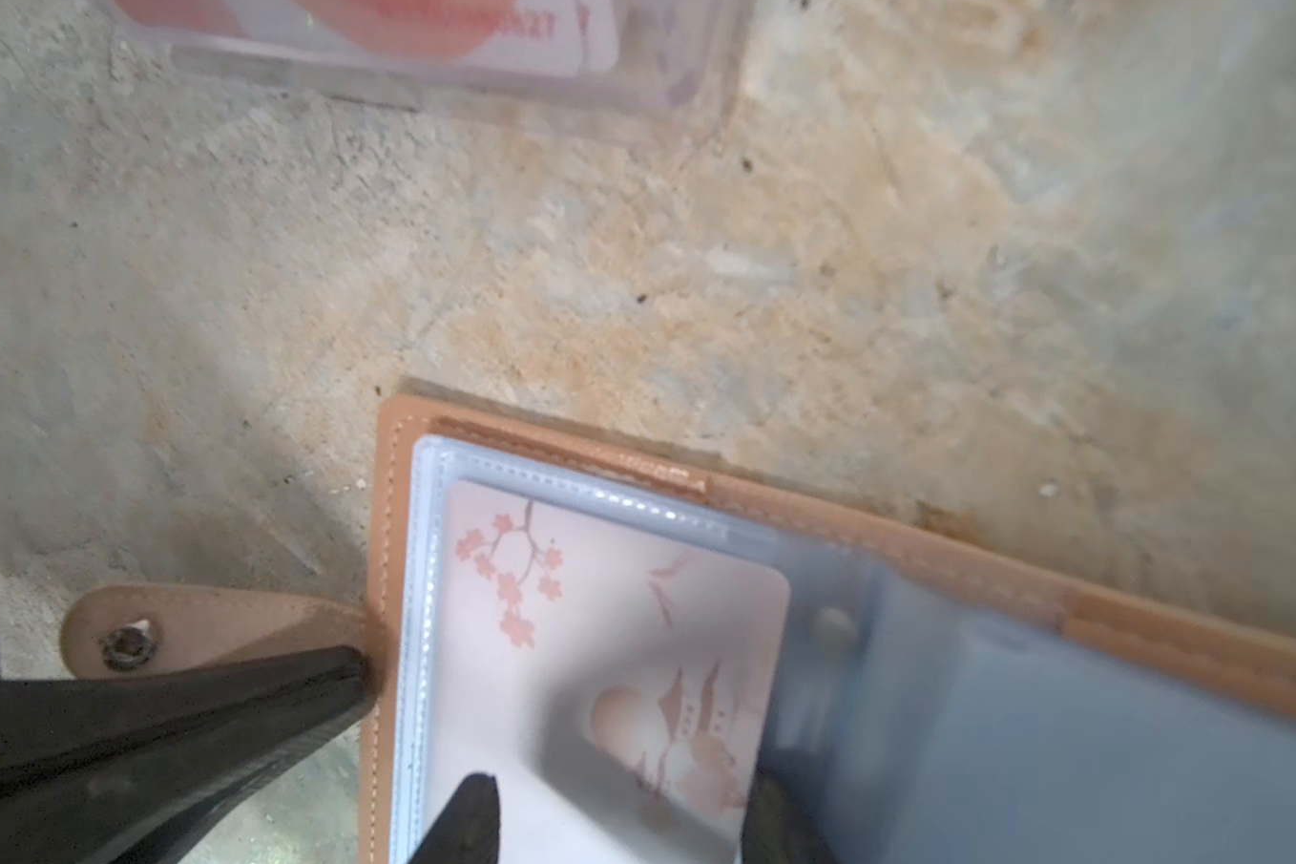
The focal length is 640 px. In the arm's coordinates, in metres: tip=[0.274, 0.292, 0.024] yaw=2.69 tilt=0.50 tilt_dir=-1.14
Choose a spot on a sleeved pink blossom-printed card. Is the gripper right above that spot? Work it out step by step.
Sleeved pink blossom-printed card: pixel (587, 611)
Going straight down, the gripper lands at: (644, 758)
Offset right in the image ≈ -0.010 m
Offset up in the image ≈ 0.022 m
Image right, in the arm's axes = (cos(yaw), sin(yaw)) = (cos(2.69), sin(2.69)) = (-0.900, 0.436)
Image up, in the arm's axes = (-sin(yaw), cos(yaw)) = (-0.436, -0.900)
Move = offset right * image right + offset up * image up = -0.010 * (-0.900, 0.436) + 0.022 * (-0.436, -0.900) = (-0.001, -0.024) m
New position = tip + move = (0.274, 0.292) + (-0.001, -0.024) = (0.273, 0.268) m
Distance to move = sqrt((-0.001)^2 + (-0.024)^2) = 0.024 m
Lined up (within 0.02 m)? 0.024 >= 0.02, so no
